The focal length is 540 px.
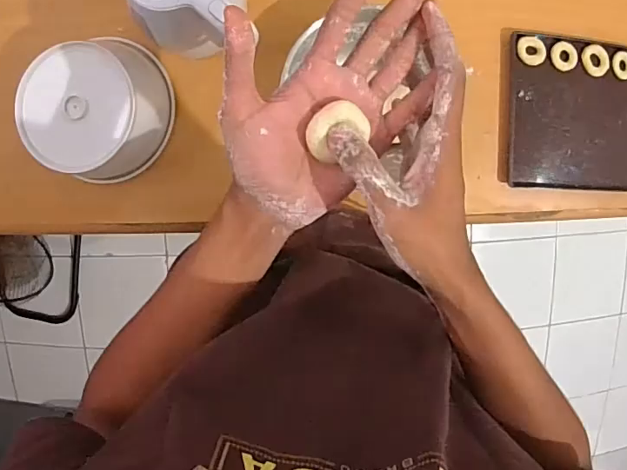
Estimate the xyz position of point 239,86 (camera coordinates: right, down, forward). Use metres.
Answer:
(-0.043, -0.088, 0.307)

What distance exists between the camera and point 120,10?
2.314ft

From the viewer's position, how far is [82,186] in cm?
75.6

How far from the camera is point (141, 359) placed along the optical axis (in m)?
0.368

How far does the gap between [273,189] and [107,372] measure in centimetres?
19.5

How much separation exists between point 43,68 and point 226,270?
1.385ft

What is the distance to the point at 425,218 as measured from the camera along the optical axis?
1.020 ft

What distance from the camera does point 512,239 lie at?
62.99 inches

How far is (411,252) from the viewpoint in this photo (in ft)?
1.037

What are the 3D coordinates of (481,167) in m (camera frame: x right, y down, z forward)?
(0.258, -0.100, 0.786)

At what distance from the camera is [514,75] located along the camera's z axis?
0.750m

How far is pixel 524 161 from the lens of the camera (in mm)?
777

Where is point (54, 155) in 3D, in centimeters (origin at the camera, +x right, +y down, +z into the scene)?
(-32.4, -9.6, 61.0)

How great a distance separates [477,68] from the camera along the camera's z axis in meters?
0.756

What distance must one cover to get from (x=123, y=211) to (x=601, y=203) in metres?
0.779

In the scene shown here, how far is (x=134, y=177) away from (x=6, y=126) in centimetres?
22.9
